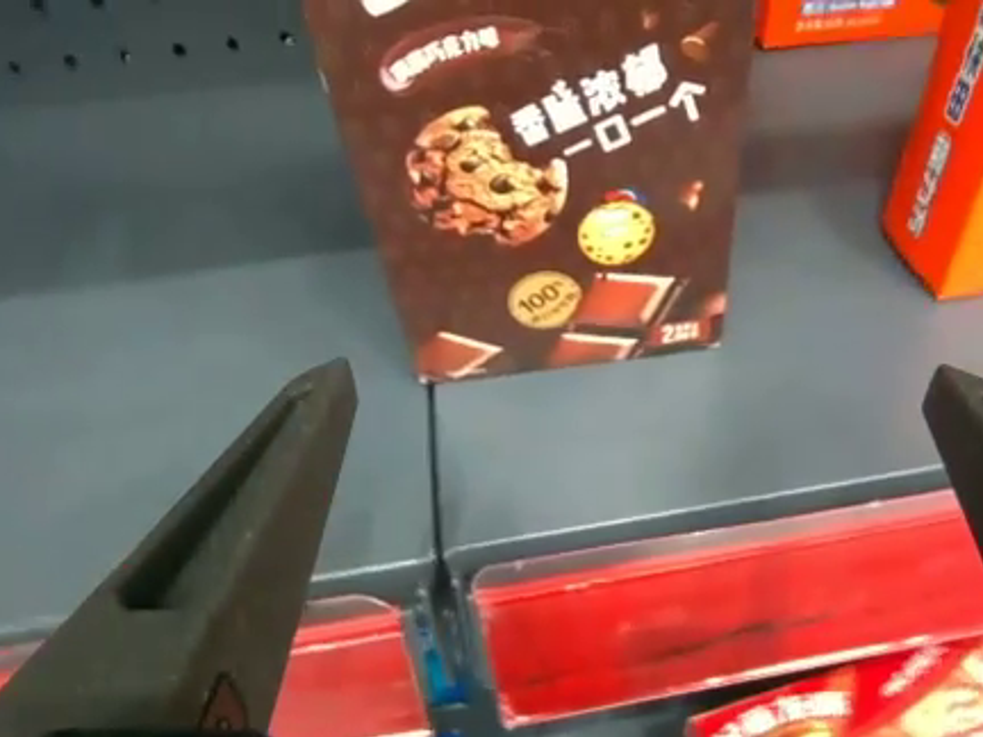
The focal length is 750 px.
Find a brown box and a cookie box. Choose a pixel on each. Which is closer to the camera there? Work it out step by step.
Brown box: pixel (538, 112), depth ≈ 16.8 cm
Cookie box: pixel (865, 729), depth ≈ 44.9 cm
Depths: 16.8 < 44.9
Answer: brown box
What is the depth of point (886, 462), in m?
0.202
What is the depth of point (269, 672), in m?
0.088
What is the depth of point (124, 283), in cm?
25.9
